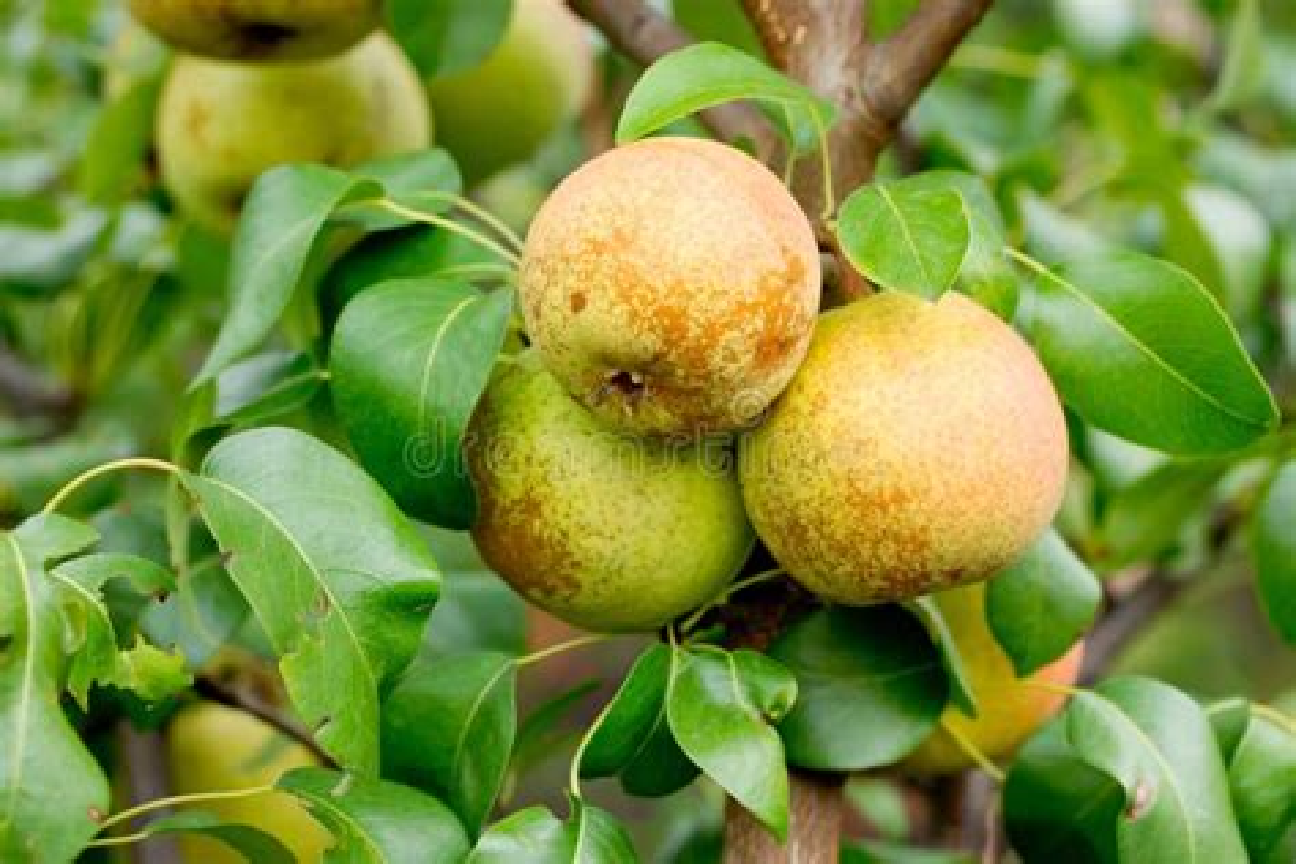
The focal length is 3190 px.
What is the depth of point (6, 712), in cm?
63.1
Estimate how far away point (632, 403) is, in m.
0.689
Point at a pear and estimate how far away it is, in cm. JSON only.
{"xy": [906, 452], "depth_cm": 68.4}
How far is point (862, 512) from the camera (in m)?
0.687
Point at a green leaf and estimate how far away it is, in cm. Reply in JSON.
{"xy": [321, 575], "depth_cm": 68.1}
